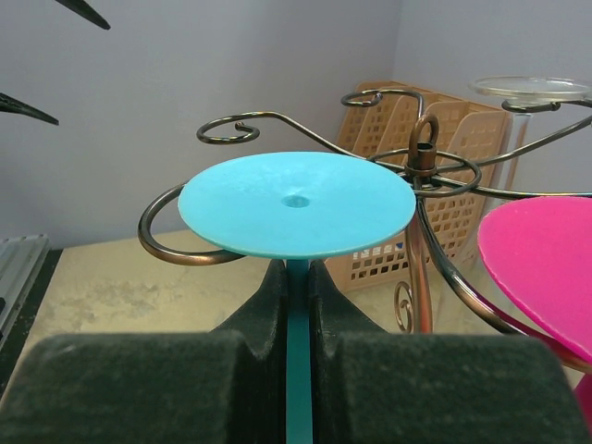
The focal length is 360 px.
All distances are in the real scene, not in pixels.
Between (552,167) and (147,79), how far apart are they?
668mm

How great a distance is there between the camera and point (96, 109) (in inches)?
25.42

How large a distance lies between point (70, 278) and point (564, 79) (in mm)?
798

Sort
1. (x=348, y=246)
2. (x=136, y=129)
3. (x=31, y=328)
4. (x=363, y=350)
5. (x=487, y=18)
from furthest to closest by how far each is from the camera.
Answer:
(x=136, y=129) → (x=487, y=18) → (x=31, y=328) → (x=348, y=246) → (x=363, y=350)

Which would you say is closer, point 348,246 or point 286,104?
point 348,246

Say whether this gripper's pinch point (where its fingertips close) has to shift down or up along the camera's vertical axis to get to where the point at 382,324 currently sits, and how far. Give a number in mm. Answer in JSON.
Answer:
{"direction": "down", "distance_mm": 126}

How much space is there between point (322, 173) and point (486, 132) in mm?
501

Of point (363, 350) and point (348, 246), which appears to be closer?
point (363, 350)

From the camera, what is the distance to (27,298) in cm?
57.3

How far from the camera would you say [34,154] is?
2.125 ft

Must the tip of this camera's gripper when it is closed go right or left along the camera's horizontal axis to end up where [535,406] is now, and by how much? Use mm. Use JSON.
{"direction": "right", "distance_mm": 21}

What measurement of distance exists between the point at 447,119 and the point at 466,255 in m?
0.242

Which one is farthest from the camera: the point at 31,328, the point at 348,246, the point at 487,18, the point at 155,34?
the point at 155,34

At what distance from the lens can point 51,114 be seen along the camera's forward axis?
2.056 feet

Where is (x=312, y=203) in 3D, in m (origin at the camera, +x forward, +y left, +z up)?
(0.116, -0.003, 0.007)

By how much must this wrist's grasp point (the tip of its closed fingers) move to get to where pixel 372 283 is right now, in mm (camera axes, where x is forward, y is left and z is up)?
(453, -117, -78)

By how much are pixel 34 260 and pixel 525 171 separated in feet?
2.752

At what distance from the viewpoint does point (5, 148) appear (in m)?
0.630

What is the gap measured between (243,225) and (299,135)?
72.0cm

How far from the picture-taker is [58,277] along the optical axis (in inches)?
24.38

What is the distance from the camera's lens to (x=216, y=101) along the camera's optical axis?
70.7 cm

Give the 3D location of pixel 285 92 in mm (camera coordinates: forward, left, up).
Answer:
(741, 34, 276)

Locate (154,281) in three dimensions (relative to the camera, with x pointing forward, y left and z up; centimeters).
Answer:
(61.0, 24.8, -9.2)

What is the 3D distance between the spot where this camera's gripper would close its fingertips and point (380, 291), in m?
0.470

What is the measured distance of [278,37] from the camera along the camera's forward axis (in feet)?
2.256

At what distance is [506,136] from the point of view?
1.807ft

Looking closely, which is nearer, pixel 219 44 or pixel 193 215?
pixel 193 215
